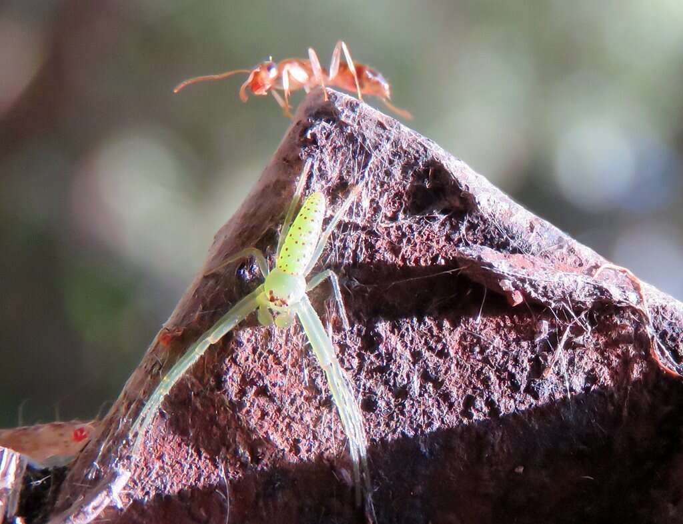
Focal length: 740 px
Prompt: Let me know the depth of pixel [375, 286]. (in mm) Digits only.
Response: 24

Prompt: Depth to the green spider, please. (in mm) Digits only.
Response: 23

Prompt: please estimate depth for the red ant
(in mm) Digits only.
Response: 33

